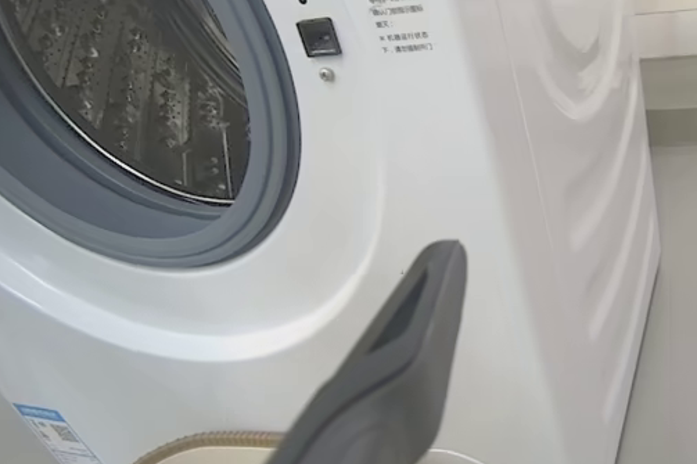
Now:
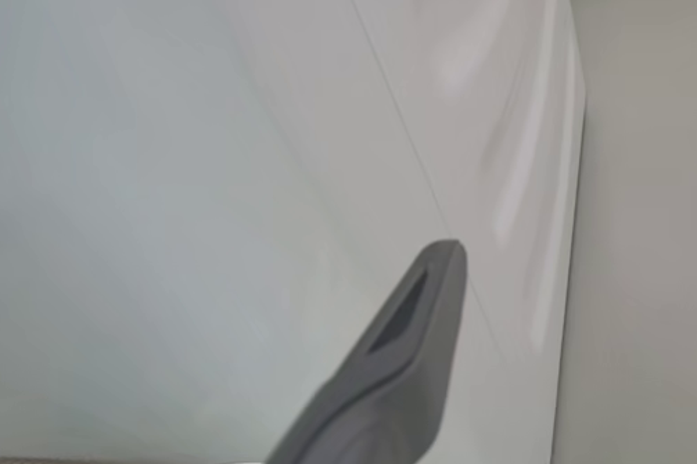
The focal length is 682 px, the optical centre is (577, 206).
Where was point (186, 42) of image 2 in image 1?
[482, 227]
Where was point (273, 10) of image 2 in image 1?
[514, 217]
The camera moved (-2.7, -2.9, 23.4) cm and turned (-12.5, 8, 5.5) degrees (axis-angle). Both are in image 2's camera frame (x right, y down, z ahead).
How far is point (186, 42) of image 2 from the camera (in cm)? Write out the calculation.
Same point in image 1: (482, 227)
Lens distortion: small
Corrected for the turn = (482, 227) rotated by (12.5, -8, -5.5) degrees = (375, 89)
Parallax in x = 375 - 186 = 189 px
Pixels from centre = 375 - 577 = -202 px
Depth = (focal length × move right - pixels from centre × move ahead) / parallax = (682 × (-2.7) - (-202) × 23.4) / 189 = (-1841.4 - (-4726.8)) / 189 = 2885.4 / 189 = 15.3 cm
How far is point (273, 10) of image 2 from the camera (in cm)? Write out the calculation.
Same point in image 1: (514, 217)
Lens distortion: small
Corrected for the turn = (514, 217) rotated by (12.5, -8, -5.5) degrees = (408, 76)
Parallax in x = 408 - 273 = 135 px
Pixels from centre = 408 - 577 = -169 px
Depth = (focal length × move right - pixels from centre × move ahead) / parallax = (682 × (-2.7) - (-169) × 23.4) / 135 = (-1841.4 - (-3954.6)) / 135 = 2113.2 / 135 = 15.7 cm
